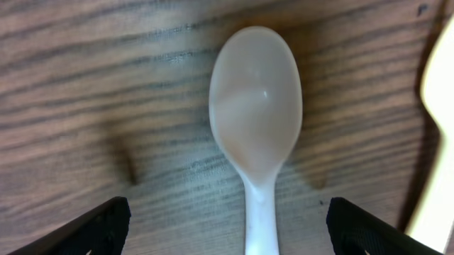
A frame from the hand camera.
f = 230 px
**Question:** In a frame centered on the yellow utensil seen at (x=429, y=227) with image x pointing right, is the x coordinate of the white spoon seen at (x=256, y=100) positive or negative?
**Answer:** negative

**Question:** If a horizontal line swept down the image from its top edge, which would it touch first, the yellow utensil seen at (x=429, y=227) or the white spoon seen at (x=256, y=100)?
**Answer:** the white spoon

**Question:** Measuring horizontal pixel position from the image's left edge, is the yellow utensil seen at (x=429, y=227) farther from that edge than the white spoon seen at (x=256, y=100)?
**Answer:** yes

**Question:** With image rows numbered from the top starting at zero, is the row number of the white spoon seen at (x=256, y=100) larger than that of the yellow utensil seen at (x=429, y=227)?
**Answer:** no

